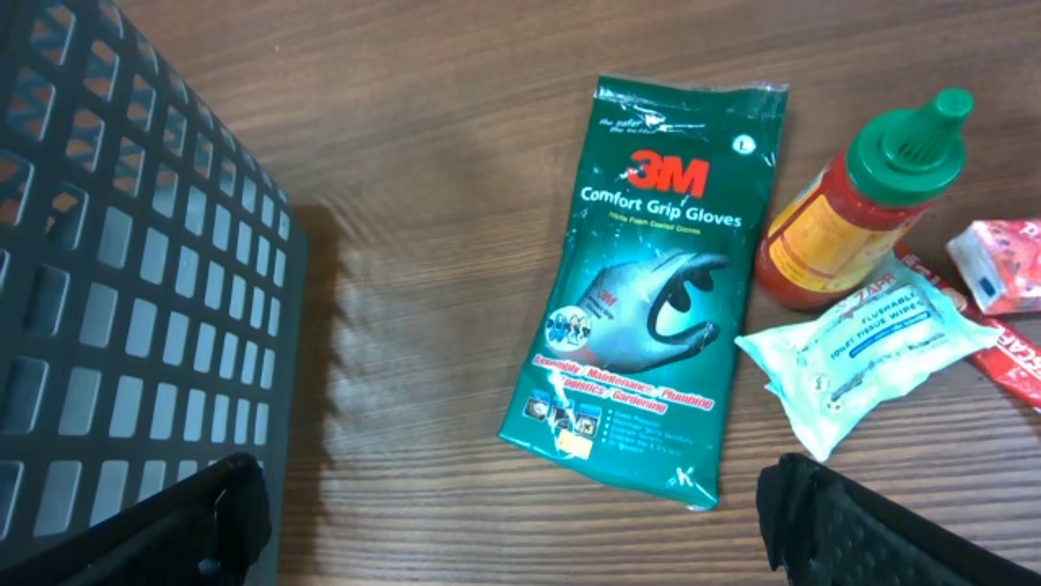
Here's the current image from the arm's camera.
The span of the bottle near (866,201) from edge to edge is 5 cm.
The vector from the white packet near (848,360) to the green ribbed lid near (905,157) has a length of 14 cm.
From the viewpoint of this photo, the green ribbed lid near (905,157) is 21 cm away.
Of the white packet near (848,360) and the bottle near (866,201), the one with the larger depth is the white packet.
